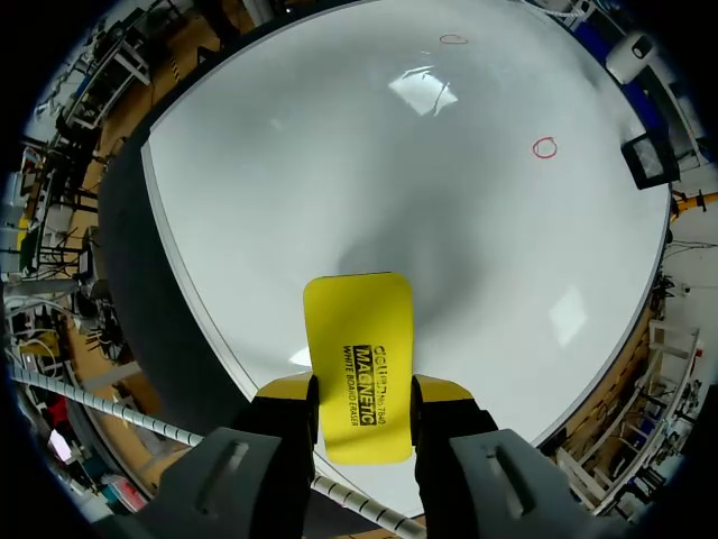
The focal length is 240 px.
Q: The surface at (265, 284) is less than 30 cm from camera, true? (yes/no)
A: yes
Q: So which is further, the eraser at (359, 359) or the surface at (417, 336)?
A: the surface at (417, 336)
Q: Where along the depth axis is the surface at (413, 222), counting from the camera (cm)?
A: 16.0 cm
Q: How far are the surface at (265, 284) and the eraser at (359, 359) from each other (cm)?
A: 10.4 cm
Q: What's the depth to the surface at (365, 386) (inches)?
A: 3.7 in
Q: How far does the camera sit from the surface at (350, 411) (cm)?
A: 9.4 cm
